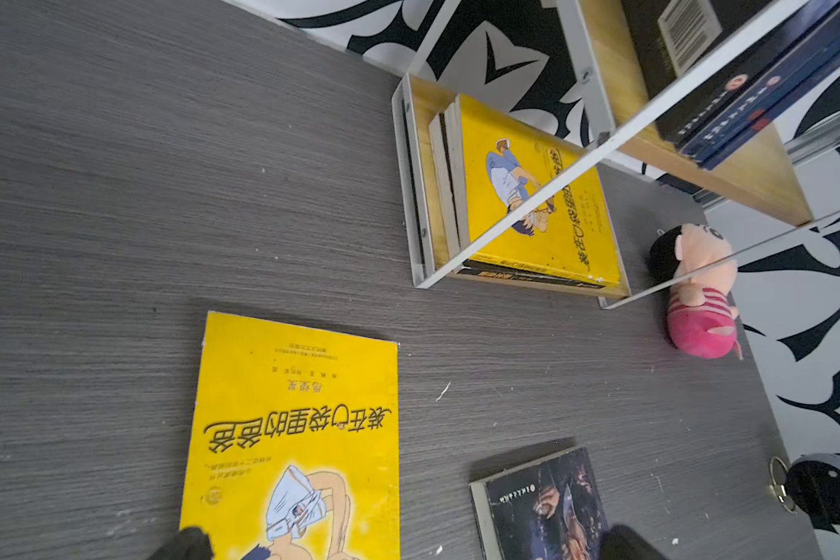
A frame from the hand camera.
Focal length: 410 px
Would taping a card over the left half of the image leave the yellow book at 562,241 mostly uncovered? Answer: Yes.
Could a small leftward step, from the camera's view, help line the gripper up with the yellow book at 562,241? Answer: No.
